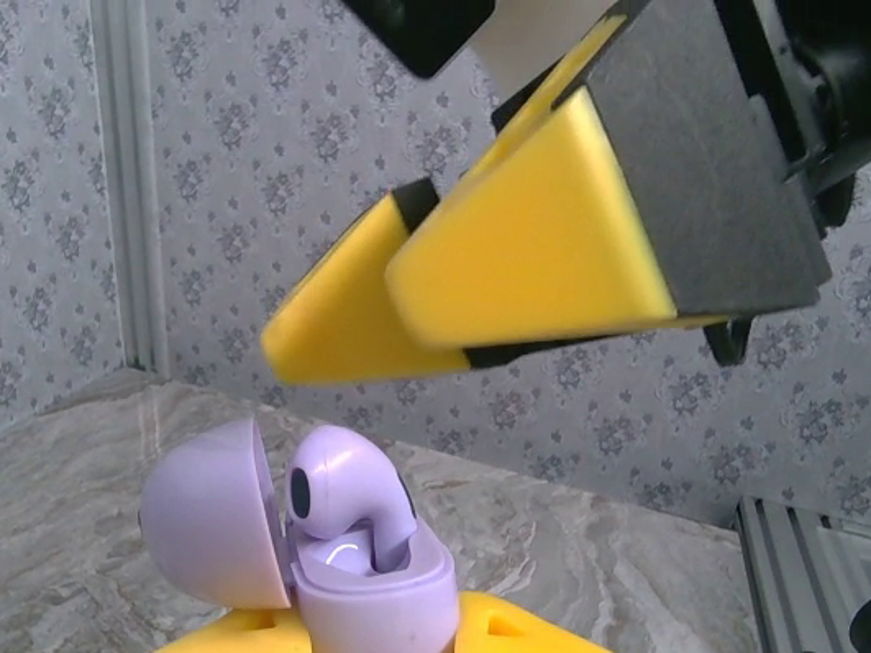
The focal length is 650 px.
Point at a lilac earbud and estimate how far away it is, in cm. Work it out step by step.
Position in the image: (343, 484)
Edges: (291, 462), (416, 528)
Apparent size = sqrt((416 - 291)**2 + (528 - 462)**2) = 141 px
True size ~ 1.9 cm
Distance = focal length * true size / apparent size = 650 * 1.9 / 141 = 8.8 cm
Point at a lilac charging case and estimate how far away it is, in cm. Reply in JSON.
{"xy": [220, 545], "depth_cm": 7.4}
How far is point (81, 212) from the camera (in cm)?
71.9
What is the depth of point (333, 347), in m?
0.18
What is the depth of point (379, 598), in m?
0.07
